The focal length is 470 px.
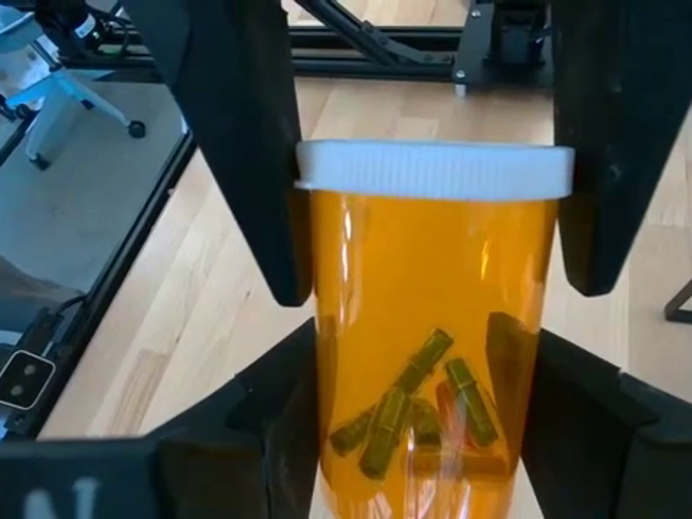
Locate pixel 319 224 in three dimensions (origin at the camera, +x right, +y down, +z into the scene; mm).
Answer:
(-4, -6, 75)

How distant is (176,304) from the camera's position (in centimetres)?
45.9

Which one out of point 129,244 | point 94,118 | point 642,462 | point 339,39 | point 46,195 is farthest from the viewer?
point 94,118

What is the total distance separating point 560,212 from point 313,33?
0.610 meters

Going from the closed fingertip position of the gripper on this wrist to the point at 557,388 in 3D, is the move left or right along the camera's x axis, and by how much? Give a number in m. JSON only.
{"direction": "right", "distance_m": 0.018}

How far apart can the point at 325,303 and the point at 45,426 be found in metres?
0.459

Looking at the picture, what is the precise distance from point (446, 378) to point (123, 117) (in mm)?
2032

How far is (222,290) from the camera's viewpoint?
1.491ft

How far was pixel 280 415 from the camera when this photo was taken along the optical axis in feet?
0.201

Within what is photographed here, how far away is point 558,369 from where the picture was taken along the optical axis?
73 millimetres

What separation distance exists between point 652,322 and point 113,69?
0.749 m

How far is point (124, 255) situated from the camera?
497 millimetres

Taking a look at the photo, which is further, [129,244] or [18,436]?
[129,244]

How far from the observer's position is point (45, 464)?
0.035 metres

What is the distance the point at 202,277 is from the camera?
0.468m

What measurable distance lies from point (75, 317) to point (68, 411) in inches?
3.49

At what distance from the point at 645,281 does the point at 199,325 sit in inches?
15.51

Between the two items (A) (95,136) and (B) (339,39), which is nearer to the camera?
(B) (339,39)

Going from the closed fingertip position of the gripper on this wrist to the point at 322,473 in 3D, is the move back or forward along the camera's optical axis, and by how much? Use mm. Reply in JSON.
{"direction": "back", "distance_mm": 22}

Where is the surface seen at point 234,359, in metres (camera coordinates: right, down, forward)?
(-0.098, 0.088, 0.415)

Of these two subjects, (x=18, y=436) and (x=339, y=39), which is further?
(x=339, y=39)

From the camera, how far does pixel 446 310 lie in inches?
2.73

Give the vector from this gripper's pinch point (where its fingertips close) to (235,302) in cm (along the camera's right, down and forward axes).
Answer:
(-12.0, 2.2, 33.6)

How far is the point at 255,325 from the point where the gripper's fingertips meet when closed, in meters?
0.336

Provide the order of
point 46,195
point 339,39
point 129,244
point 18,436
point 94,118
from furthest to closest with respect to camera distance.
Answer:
point 94,118 → point 46,195 → point 339,39 → point 129,244 → point 18,436

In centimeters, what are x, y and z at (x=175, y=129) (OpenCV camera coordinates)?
(-65.2, -50.0, 180.6)

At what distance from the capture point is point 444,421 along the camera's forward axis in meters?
0.074
